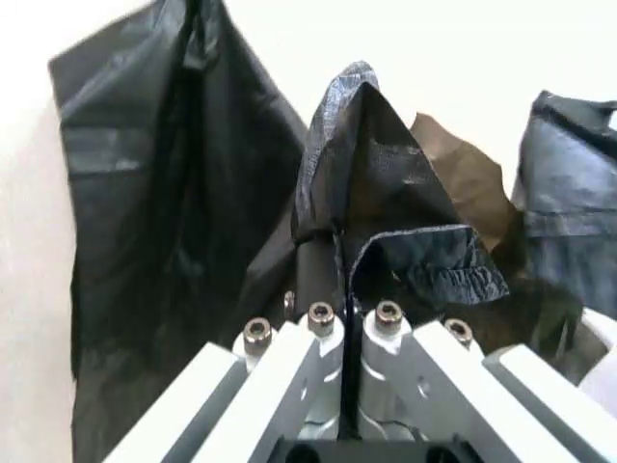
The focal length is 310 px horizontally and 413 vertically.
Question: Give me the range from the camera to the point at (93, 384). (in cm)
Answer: 33.1

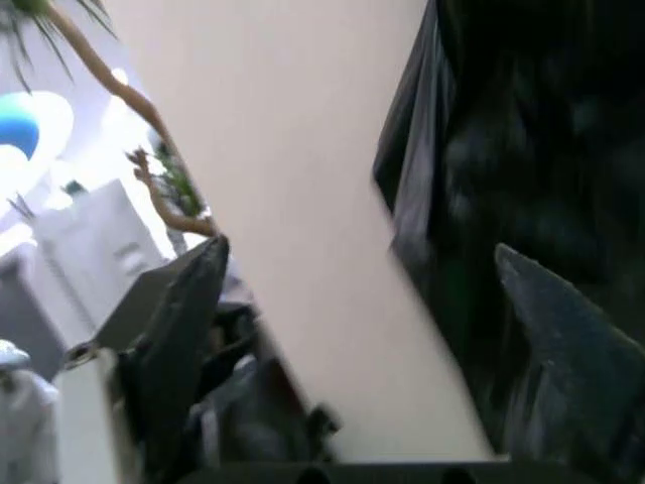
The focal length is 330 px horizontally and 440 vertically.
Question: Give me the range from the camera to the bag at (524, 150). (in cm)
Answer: 27.3

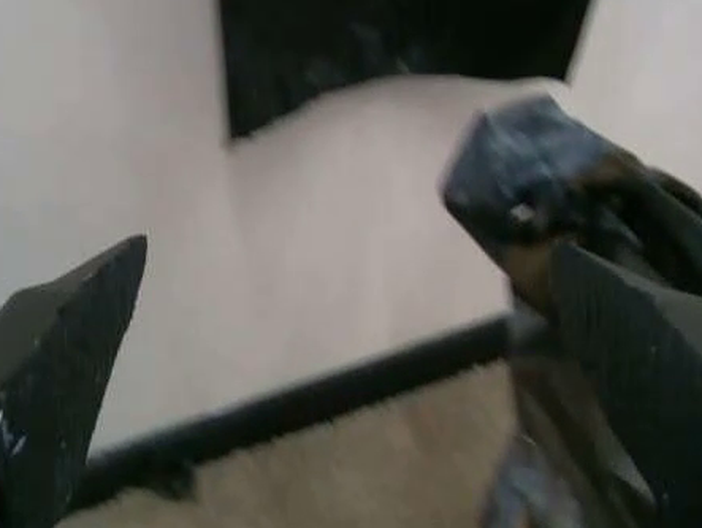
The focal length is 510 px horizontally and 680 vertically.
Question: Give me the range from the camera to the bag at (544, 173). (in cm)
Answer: 34.1

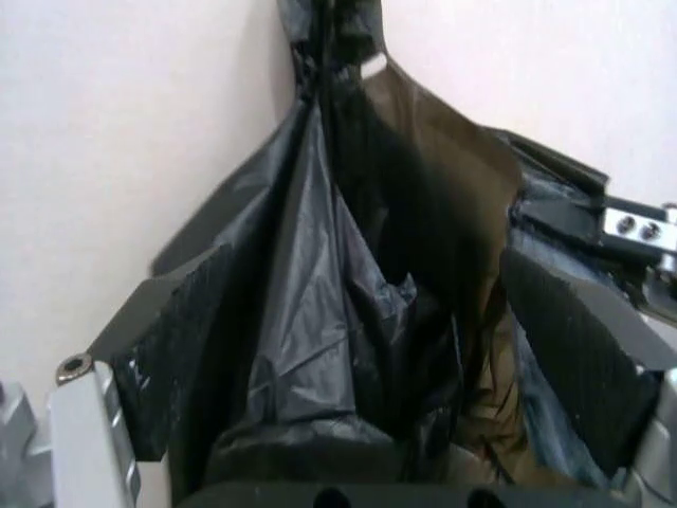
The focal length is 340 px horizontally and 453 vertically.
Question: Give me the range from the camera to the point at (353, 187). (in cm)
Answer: 24.8

